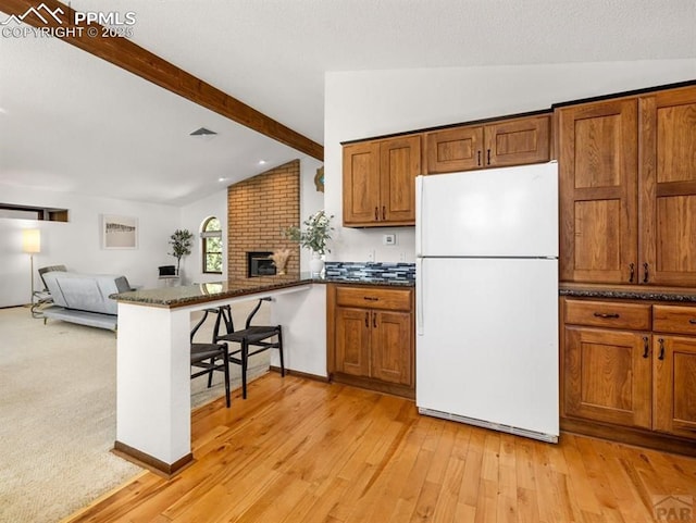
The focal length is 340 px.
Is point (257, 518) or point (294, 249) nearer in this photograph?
point (257, 518)

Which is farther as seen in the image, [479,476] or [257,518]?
[479,476]

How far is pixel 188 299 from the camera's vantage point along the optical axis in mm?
1771

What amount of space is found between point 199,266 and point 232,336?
22.7 feet

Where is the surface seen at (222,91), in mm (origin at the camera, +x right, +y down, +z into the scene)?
(-1437, -1941, 3908)

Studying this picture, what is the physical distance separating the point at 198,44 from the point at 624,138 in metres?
3.17

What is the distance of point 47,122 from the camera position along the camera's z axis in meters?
4.38

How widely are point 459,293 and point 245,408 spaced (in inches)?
68.0

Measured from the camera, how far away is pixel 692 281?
6.14 ft

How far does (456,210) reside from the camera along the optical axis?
7.30 ft

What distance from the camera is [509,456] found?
191 centimetres

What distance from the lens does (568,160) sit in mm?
2096

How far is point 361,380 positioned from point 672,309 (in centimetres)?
205

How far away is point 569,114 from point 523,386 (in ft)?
5.52

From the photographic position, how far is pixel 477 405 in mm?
2193

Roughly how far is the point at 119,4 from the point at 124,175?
4.94 m

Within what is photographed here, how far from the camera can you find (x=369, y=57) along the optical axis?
289 centimetres

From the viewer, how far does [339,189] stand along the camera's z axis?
3297 mm

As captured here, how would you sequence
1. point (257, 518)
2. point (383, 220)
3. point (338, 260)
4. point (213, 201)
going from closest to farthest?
1. point (257, 518)
2. point (383, 220)
3. point (338, 260)
4. point (213, 201)

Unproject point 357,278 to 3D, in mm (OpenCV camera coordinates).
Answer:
(86, 161, 3160)

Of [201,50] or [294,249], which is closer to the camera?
[201,50]

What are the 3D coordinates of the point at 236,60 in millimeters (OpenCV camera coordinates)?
(-1018, -1838, 3121)

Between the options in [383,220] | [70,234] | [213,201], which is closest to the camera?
[383,220]
